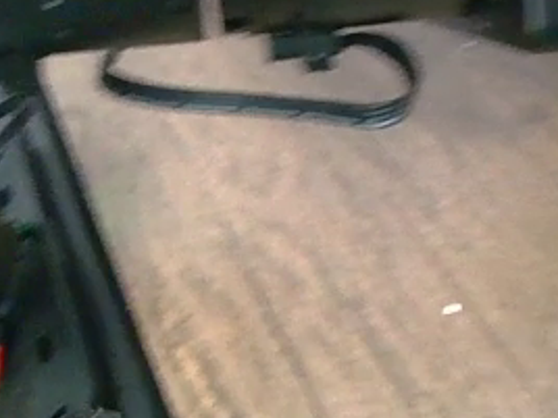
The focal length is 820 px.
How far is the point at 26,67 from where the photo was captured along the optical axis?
174mm

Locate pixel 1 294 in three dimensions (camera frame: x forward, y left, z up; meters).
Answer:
(0.340, 0.106, -0.033)

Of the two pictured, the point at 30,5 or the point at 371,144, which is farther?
the point at 371,144

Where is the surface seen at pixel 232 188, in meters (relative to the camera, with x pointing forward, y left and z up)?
(0.311, 0.016, 0.008)

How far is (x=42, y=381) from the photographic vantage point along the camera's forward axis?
12.22 inches

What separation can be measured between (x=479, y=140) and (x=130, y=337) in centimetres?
14.7

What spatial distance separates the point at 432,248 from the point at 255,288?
2.72 inches

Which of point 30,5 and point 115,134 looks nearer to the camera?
point 30,5

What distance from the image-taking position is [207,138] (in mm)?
338

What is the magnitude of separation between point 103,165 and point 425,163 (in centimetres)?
18.1

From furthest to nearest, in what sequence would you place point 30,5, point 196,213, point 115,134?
1. point 115,134
2. point 196,213
3. point 30,5

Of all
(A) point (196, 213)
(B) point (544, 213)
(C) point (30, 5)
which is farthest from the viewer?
(A) point (196, 213)

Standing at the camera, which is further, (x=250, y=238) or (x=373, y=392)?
(x=250, y=238)

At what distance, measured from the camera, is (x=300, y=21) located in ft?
0.544

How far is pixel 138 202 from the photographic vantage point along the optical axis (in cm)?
34.8

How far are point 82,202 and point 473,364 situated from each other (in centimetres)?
22.4

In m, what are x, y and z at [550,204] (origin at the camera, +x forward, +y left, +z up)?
(0.212, -0.074, 0.001)

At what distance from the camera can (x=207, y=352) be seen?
0.277 m

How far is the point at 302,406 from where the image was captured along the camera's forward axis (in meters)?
0.239

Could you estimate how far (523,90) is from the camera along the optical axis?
0.781 feet

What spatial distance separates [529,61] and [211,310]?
0.135 metres

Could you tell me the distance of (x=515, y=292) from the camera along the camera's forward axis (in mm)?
208

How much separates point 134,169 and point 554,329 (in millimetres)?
217
